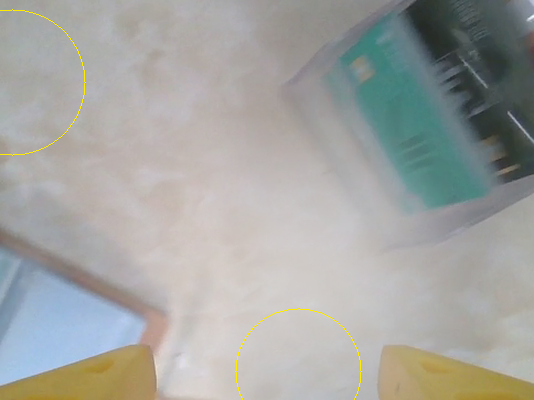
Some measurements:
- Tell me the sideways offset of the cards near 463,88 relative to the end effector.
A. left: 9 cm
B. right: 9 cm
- B.
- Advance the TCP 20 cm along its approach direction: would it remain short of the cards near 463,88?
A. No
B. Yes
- A.
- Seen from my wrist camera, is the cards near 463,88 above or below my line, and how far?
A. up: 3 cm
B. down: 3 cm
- A.
